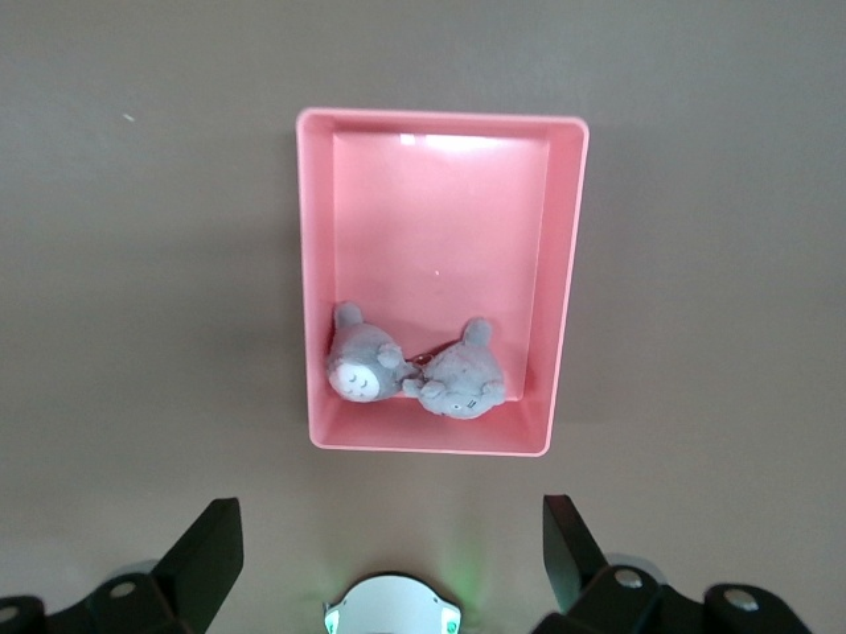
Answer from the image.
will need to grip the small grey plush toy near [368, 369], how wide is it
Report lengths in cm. Something like 7.8 cm.
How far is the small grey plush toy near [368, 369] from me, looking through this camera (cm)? Somewhere near 51.5 cm.
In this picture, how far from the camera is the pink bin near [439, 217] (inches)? Roughly 21.2 in from the viewpoint.
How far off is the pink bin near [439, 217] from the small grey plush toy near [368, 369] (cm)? ~17.5 cm
